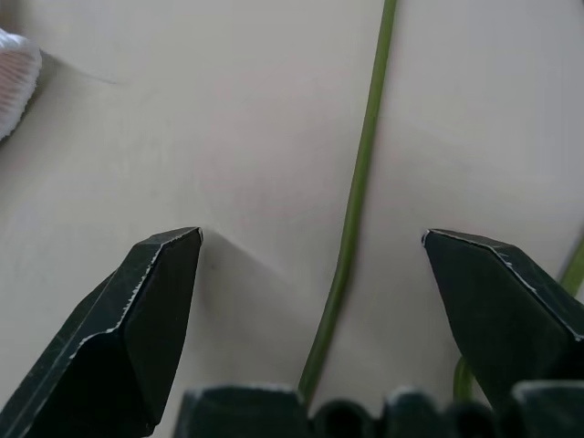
Prompt: In this picture, how far from the camera is the spot at pixel <295, 362>? Answer in cm. Leave out the unit.
Response: 9

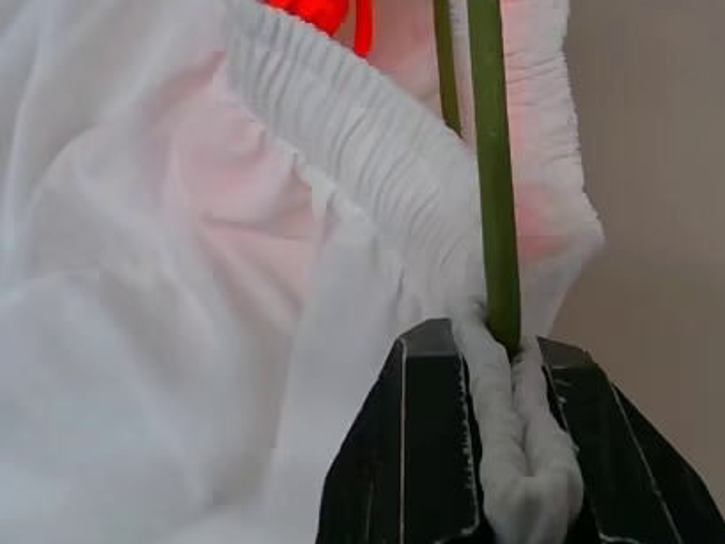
Prompt: In this picture, how far from the camera is the spot at pixel <98, 248>? Answer in cm. Leave out the unit.
Response: 17

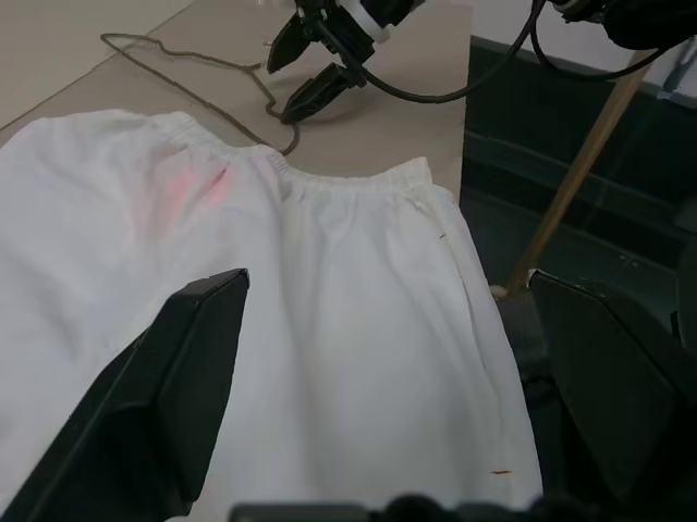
Prompt: In this picture, how far from the camera is the spot at pixel <120, 363>? Answer in cm. Leave out the unit.
Response: 7

